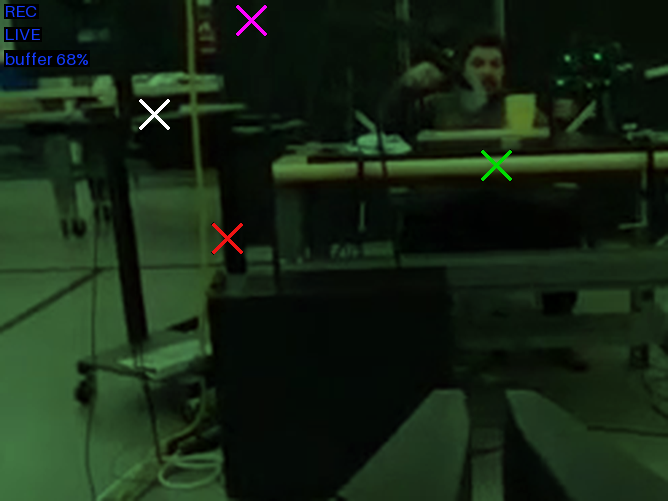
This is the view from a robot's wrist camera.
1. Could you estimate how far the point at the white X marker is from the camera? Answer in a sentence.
That's 271 centimetres.
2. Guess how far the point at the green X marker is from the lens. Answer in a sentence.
I'd estimate 233 centimetres.
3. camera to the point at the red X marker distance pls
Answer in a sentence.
The point at the red X marker sits about 310 centimetres away.
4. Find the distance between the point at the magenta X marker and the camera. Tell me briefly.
393 centimetres, roughly.
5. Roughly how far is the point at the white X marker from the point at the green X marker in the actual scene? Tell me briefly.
Roughly 106 centimetres.
